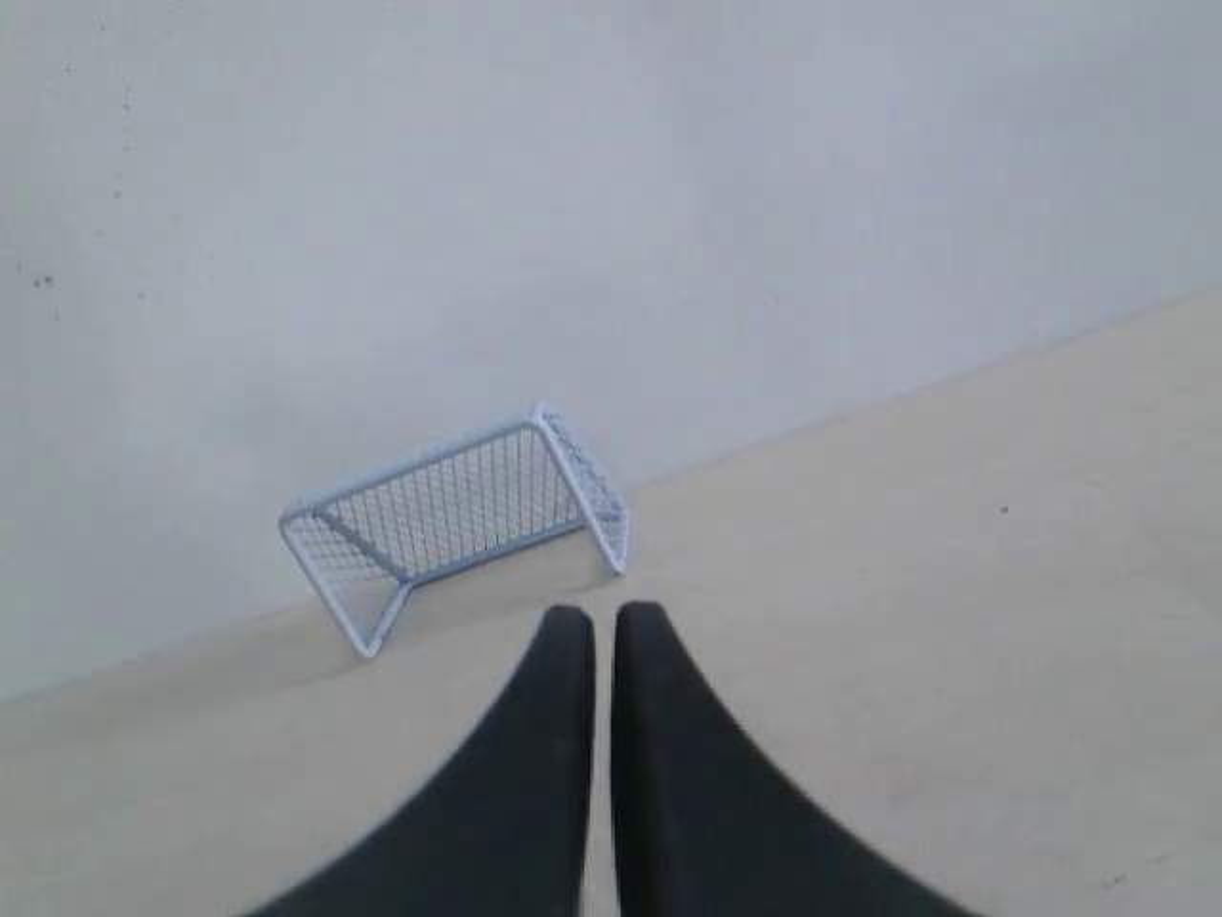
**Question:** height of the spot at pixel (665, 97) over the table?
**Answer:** 26.6 centimetres

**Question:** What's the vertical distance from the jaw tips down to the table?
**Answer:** 23.7 centimetres

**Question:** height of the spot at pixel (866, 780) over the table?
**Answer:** 0.0 centimetres

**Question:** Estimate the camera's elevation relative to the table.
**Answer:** 30.3 centimetres

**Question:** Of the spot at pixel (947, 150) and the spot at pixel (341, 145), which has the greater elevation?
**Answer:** the spot at pixel (341, 145)

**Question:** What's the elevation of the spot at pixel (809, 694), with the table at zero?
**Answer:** 0.0 centimetres

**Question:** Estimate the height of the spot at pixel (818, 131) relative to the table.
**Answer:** 20.6 centimetres

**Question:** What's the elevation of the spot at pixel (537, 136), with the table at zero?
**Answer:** 27.9 centimetres

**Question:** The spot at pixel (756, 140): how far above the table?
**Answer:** 21.7 centimetres

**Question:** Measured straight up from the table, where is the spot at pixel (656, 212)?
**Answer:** 20.0 centimetres

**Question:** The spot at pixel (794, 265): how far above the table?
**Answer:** 12.9 centimetres

